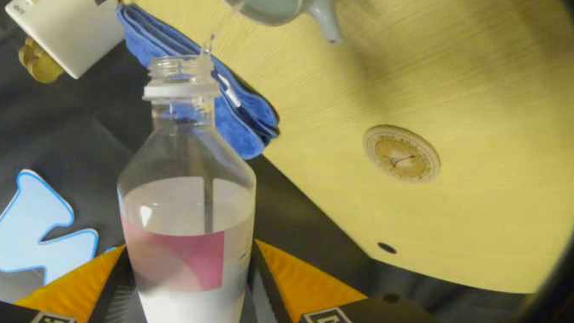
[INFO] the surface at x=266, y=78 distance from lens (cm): 35.4
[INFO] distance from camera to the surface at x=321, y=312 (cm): 8.3
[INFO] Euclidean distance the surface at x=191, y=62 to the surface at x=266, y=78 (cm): 27.4
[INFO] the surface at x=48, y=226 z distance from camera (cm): 38.3
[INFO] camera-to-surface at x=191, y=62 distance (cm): 9.3
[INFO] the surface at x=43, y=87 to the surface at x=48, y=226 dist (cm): 34.7
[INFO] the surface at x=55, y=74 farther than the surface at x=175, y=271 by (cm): 25.0
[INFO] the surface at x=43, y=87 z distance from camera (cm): 37.9
